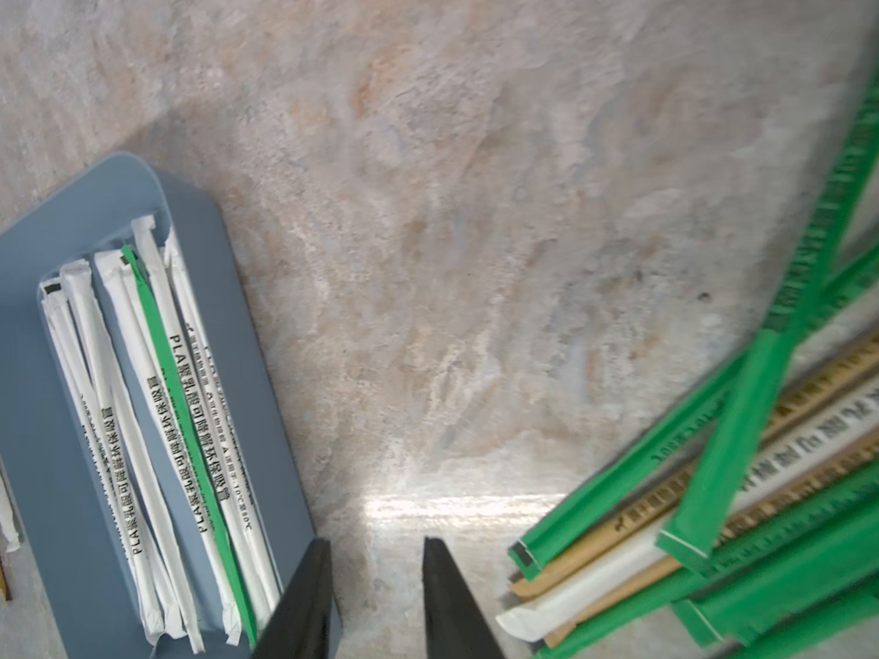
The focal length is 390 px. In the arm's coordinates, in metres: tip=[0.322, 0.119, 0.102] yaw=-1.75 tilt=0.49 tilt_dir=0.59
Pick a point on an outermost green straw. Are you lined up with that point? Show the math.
Outermost green straw: pixel (659, 597)
Spot straight below the gripper: (461, 435)
Gap right in the picture: about 0.079 m
Gap up in the picture: about -0.051 m
Picture right, in the arm's axes = (cos(yaw), sin(yaw)) = (cos(-1.75), sin(-1.75)) = (-0.178, -0.984)
Picture up, in the arm's axes = (-sin(yaw), cos(yaw)) = (0.984, -0.178)
Move = gap right * picture right + gap up * picture up = 0.079 * (-0.178, -0.984) + (-0.051) * (0.984, -0.178) = (-0.064, -0.069) m
Target = tip + move = (0.322, 0.119) + (-0.064, -0.069) = (0.258, 0.050) m
Distance to move = sqrt((-0.064)^2 + (-0.069)^2) = 0.094 m
Lined up (within 0.02 m)? 0.094 >= 0.02, so no
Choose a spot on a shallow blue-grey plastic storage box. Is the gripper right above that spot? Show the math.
Shallow blue-grey plastic storage box: pixel (81, 222)
Spot straight below the gripper: (461, 435)
Gap right in the picture: about -0.208 m
Gap up in the picture: about 0.093 m
Picture right, in the arm's axes = (cos(yaw), sin(yaw)) = (cos(-1.75), sin(-1.75)) = (-0.178, -0.984)
Picture up, in the arm's axes = (-sin(yaw), cos(yaw)) = (0.984, -0.178)
Move = gap right * picture right + gap up * picture up = -0.208 * (-0.178, -0.984) + 0.093 * (0.984, -0.178) = (0.129, 0.188) m
Target = tip + move = (0.322, 0.119) + (0.129, 0.188) = (0.451, 0.307) m
Distance to move = sqrt(0.129^2 + 0.188^2) = 0.228 m
Lined up (within 0.02 m)? 0.228 >= 0.02, so no
